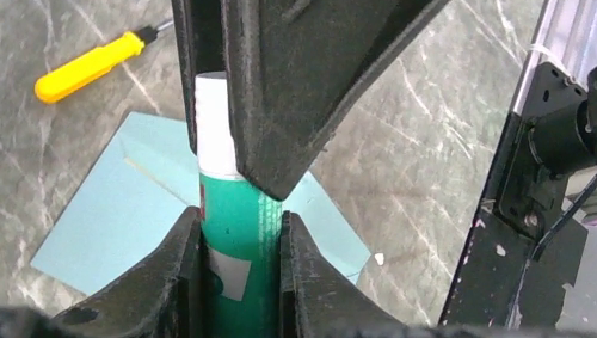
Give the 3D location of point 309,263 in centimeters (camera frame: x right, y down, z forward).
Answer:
(0.2, 1.8, 10.2)

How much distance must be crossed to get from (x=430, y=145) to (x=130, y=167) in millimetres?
276

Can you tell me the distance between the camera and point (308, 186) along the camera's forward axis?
41.9cm

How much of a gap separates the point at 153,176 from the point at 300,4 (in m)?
0.300

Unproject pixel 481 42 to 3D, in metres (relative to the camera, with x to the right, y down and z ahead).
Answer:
(0.195, -0.135, 0.558)

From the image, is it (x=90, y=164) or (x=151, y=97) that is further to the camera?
(x=151, y=97)

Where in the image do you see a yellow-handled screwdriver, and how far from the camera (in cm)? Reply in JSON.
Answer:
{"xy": [92, 69], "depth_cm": 36.3}

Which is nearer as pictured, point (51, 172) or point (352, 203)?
point (51, 172)

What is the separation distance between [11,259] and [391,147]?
0.318 metres

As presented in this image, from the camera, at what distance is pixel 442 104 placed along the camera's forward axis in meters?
0.512

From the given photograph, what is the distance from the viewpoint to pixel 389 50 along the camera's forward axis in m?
0.109

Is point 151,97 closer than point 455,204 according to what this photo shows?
Yes

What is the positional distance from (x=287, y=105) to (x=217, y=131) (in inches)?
0.76

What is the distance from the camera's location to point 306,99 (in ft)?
0.343

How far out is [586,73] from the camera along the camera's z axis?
0.613m

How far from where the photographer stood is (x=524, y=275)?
0.493 meters

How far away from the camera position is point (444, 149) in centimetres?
49.8

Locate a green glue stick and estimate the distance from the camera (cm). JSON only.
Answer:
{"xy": [241, 270], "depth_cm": 9.7}

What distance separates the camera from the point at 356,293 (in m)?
0.086
